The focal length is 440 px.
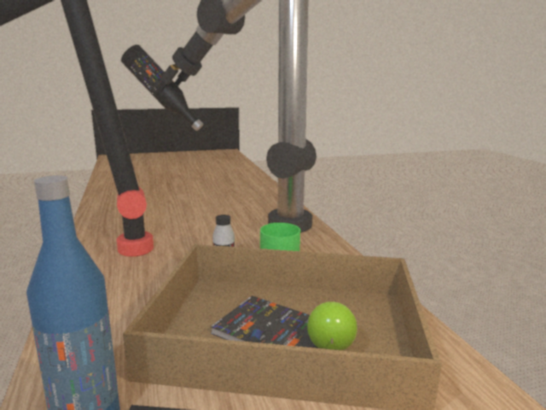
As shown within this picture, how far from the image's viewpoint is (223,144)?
2.179 metres

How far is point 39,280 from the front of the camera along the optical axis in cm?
43.2

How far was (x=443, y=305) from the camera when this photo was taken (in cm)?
213.4

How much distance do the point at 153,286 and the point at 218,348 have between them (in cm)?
33.2

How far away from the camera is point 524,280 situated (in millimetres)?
2391

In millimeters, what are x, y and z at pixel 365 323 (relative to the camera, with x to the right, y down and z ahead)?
(154, 197, 725)

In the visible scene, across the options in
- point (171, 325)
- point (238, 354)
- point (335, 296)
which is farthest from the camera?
point (335, 296)

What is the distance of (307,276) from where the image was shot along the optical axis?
0.829 meters

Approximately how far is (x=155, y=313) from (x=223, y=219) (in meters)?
0.243

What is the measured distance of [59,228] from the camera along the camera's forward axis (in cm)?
43.0

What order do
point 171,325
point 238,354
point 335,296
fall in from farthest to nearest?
point 335,296
point 171,325
point 238,354

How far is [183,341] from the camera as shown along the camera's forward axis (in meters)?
0.558

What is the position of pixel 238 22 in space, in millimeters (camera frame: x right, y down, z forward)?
(-94, -496, 1186)

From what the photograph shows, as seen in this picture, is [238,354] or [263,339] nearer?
[238,354]

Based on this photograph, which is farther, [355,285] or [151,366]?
[355,285]

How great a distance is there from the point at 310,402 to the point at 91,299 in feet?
0.992

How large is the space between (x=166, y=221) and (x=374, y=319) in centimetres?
66.0

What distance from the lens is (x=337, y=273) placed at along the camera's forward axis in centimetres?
81.9

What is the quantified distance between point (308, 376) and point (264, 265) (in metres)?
0.309

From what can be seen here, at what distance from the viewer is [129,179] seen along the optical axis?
931 millimetres

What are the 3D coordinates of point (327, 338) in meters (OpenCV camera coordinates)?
(0.075, 0.185, 0.602)

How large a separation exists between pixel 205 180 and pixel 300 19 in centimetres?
77.2

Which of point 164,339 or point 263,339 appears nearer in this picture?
point 164,339
